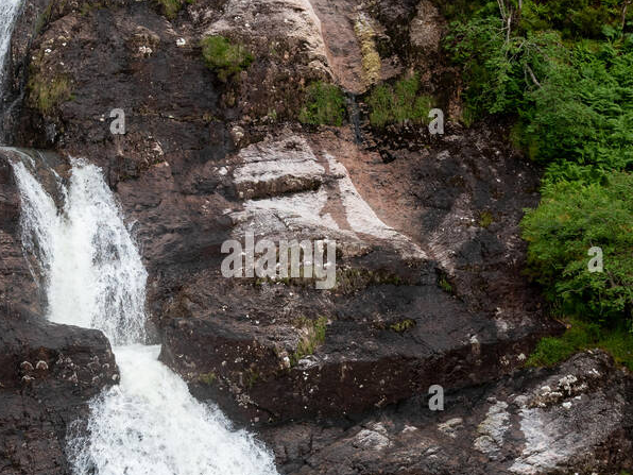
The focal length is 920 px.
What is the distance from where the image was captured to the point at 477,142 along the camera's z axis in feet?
85.4

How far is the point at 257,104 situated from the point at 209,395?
29.9ft

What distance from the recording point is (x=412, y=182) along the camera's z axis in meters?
25.1

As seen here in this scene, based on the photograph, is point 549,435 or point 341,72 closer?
point 549,435

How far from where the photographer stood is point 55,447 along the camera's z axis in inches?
732

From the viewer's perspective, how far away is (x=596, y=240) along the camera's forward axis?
21932 mm

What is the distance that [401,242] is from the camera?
2287 cm

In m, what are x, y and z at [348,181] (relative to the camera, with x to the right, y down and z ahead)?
(0.84, -1.45, 24.53)

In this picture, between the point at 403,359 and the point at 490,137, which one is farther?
the point at 490,137

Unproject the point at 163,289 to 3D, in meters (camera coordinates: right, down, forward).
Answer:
(-3.59, 1.23, 21.42)

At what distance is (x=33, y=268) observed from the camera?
20851 millimetres

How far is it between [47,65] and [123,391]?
33.4 ft

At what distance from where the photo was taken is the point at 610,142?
25.9 m

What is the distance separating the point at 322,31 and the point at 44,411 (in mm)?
14294

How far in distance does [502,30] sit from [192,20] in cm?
896

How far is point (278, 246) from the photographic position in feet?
72.6

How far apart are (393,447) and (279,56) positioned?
1194 cm

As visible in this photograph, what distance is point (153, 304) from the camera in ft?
70.1

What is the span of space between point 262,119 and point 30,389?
10.2m

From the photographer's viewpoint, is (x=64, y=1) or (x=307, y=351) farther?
(x=64, y=1)

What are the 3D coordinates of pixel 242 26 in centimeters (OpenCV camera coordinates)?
(-212, -598, 2676)
